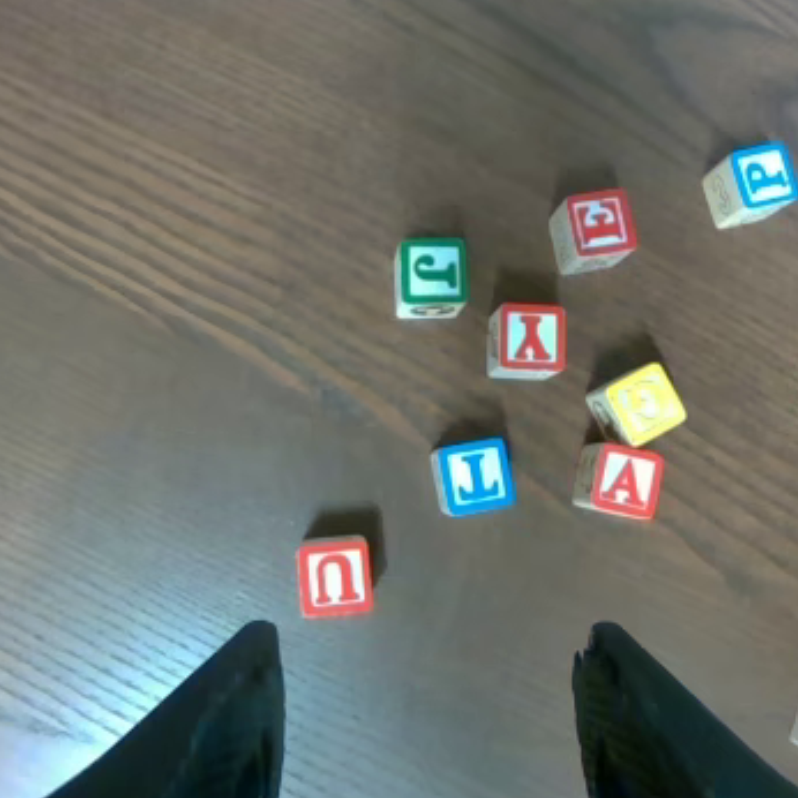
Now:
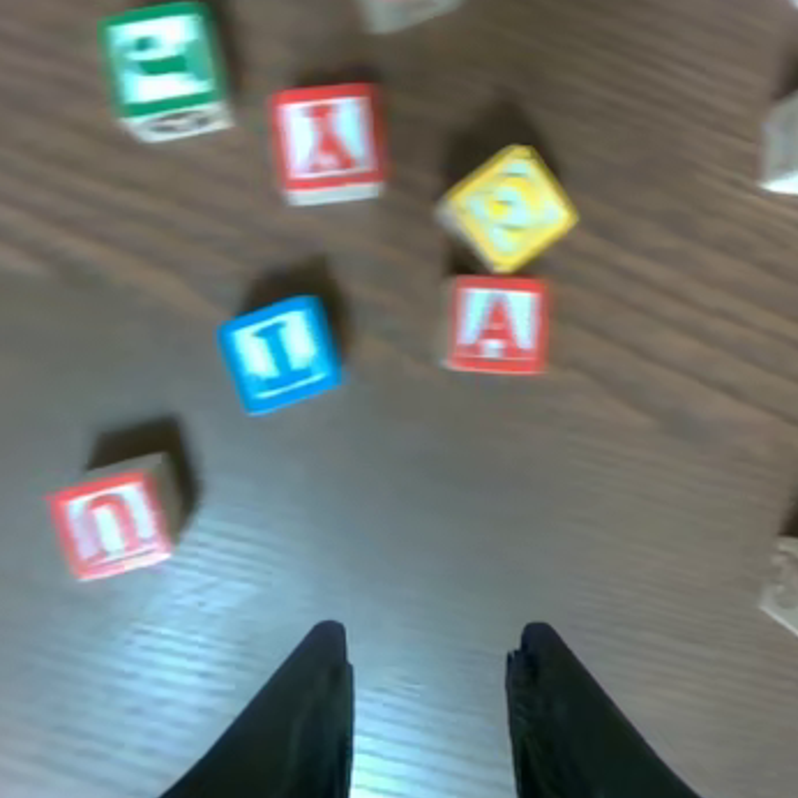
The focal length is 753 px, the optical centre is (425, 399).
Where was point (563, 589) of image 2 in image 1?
hidden
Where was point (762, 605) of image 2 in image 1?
[792, 737]
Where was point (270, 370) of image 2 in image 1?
[469, 486]
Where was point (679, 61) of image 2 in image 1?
[759, 323]
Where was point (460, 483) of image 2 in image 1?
[573, 596]
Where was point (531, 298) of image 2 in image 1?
[652, 466]
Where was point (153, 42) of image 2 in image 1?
[431, 259]
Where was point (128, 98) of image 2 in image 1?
[410, 291]
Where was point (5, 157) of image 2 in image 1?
[302, 311]
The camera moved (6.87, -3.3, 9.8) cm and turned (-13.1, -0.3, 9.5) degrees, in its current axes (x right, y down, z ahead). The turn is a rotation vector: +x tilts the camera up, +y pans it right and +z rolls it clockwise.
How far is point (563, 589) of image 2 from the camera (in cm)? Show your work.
Same point in image 1: hidden, so can't triangulate
Depth ≈ 28.3 cm
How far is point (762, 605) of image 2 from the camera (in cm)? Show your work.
Same point in image 1: (792, 737)
Lens distortion: small
Without the rotation = (792, 737) rotated by (13.1, 0.3, -9.5) degrees = (808, 488)
Disparity in y = 488 − 605 = -117 px
Pixels from centre = 488 − 399 = 89 px
Depth = (focal length × move down − pixels from centre × move ahead) / disparity = (753 × (-3.3) − 89 × 9.8) / (-117) = (-2484.9 − 872.2) / (-117) = -3357.1 / (-117) = 28.7 cm
